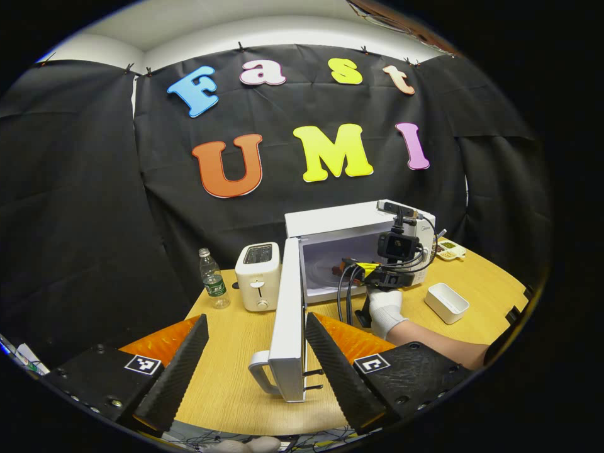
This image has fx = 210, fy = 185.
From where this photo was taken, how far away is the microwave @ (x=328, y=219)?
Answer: ~24.1 in
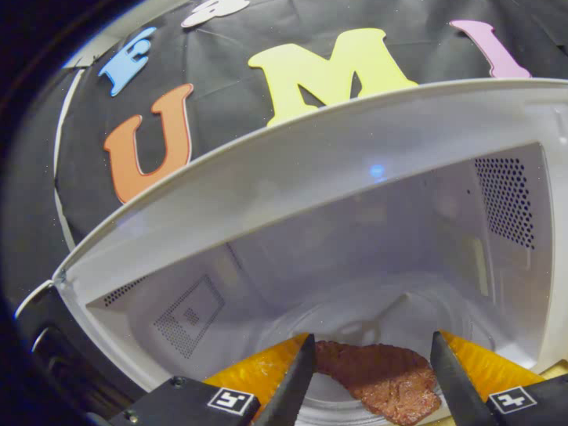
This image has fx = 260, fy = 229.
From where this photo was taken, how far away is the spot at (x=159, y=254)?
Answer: ~4.1 in
